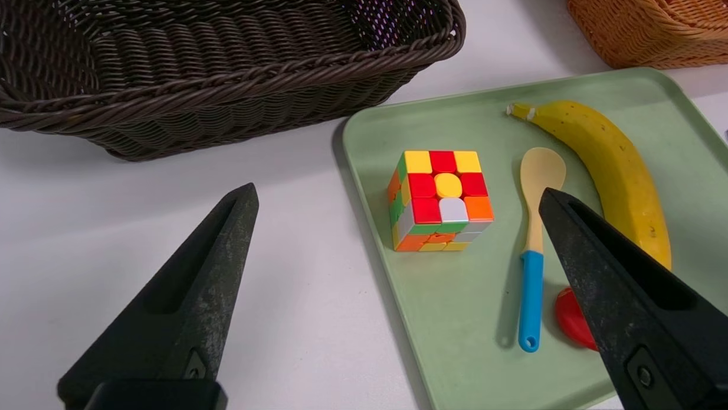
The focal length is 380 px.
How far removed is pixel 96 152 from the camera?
0.957 ft

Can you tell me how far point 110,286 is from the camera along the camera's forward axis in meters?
0.25

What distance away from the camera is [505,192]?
1.074 ft

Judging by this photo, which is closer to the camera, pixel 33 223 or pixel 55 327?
pixel 55 327

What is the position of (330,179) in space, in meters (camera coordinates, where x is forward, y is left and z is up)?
(0.311, 0.027, 0.021)

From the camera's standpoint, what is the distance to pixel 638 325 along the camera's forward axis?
0.08 metres

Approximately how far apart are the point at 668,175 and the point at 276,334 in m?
0.39

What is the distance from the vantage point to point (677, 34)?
0.34 m

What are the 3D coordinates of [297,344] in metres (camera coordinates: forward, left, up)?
(0.252, 0.044, -0.093)

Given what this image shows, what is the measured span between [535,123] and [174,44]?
33.6 cm

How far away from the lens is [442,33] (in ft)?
0.85

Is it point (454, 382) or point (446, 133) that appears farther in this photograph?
point (446, 133)

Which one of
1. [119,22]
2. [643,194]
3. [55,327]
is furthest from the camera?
[119,22]

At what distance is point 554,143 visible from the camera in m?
0.36

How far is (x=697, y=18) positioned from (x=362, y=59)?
19.92 inches

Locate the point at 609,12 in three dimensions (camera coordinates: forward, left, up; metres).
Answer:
(0.395, -0.258, 0.202)

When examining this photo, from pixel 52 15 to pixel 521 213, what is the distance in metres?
0.40

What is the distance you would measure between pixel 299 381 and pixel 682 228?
35.8 cm

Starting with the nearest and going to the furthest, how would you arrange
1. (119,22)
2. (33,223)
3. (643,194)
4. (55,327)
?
(55,327) < (33,223) < (643,194) < (119,22)

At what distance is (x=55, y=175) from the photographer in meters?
0.28

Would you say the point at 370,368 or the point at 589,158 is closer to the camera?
the point at 370,368

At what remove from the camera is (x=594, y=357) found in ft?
0.90

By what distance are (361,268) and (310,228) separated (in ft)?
0.16
